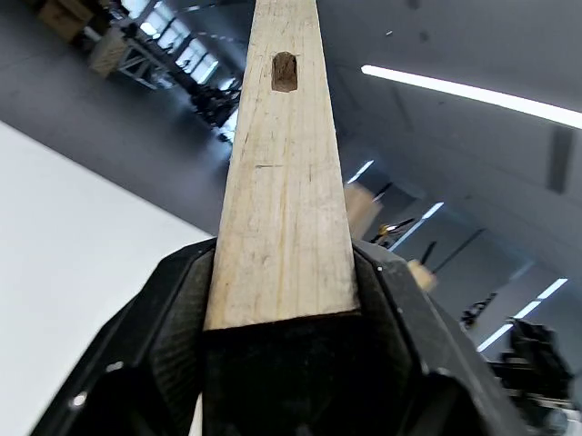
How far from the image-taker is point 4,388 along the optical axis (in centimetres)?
16.0

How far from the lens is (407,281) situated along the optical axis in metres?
0.063

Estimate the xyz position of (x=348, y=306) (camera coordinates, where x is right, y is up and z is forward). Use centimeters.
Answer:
(1.5, -1.9, 7.0)

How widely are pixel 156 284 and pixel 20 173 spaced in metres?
0.381

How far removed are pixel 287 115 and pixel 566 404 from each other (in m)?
0.380

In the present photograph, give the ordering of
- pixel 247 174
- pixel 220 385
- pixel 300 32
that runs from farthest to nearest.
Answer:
pixel 300 32
pixel 247 174
pixel 220 385

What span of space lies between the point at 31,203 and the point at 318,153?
1.126 feet

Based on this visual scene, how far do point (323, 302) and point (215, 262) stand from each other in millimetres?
32

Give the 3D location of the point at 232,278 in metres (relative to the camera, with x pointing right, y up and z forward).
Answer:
(-0.016, -0.012, 0.074)

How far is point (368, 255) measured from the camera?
7.2 centimetres

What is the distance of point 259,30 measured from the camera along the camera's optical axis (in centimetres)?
13.3

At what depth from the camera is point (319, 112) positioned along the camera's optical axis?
0.111 meters

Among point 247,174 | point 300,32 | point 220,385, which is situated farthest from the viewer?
point 300,32

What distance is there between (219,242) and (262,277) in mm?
17

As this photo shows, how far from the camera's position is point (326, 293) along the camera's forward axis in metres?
0.072

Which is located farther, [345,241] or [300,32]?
[300,32]

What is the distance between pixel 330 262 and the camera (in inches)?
3.03

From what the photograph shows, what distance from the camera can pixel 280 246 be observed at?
0.080 meters

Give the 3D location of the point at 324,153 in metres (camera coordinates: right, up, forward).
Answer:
(0.012, 0.029, 0.101)

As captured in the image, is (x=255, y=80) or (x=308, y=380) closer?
(x=308, y=380)

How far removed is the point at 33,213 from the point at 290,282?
341mm

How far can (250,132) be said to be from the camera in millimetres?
106

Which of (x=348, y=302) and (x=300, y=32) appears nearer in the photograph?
(x=348, y=302)
